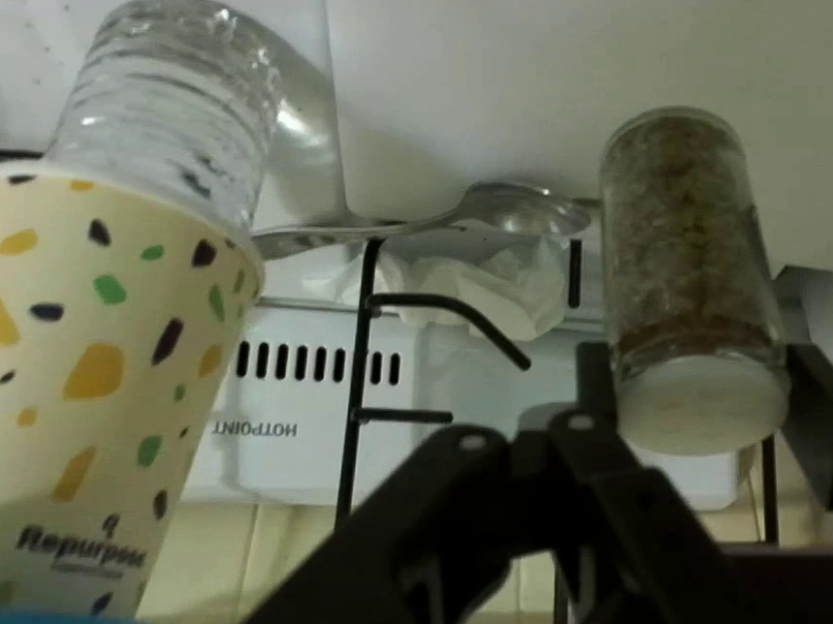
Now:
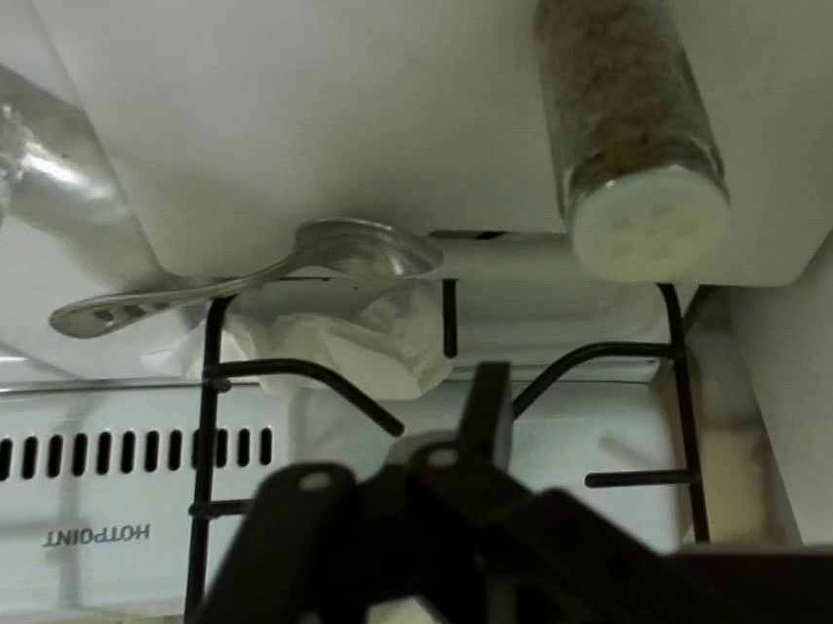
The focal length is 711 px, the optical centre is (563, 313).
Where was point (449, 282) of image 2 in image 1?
[576, 242]
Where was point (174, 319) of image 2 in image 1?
[337, 252]
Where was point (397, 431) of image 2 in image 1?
[524, 367]
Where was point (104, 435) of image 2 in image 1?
[263, 345]
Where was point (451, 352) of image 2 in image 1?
[574, 302]
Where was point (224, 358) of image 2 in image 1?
[376, 289]
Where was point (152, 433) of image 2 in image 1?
[302, 348]
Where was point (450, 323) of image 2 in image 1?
[575, 278]
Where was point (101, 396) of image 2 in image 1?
[265, 311]
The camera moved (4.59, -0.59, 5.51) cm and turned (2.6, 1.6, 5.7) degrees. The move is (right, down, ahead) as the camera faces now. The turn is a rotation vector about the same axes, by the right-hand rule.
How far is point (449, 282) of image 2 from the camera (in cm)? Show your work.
In image 1: (576, 242)
Lens distortion: small
Corrected for the turn = (576, 242) rotated by (-2.6, -1.6, -5.7) degrees = (551, 274)
Parallax in x = 551 − 449 = 102 px
Pixels from centre = 551 − 563 = -12 px
Depth = (focal length × move right − pixels from centre × move ahead) / parallax = (711 × 4.59 − (-12) × 5.51) / 102 = (3263.49 − (-66.12)) / 102 = 3329.61 / 102 = 32.6 cm
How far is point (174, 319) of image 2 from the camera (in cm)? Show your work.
In image 1: (337, 252)
Lens distortion: small
Corrected for the turn = (337, 252) rotated by (-2.6, -1.6, -5.7) degrees = (312, 308)
Parallax in x = 312 − 174 = 138 px
Pixels from centre = 312 − 563 = -251 px
Depth = (focal length × move right − pixels from centre × move ahead) / parallax = (711 × 4.59 − (-251) × 5.51) / 138 = (3263.49 − (-1383.01)) / 138 = 4646.5 / 138 = 33.7 cm
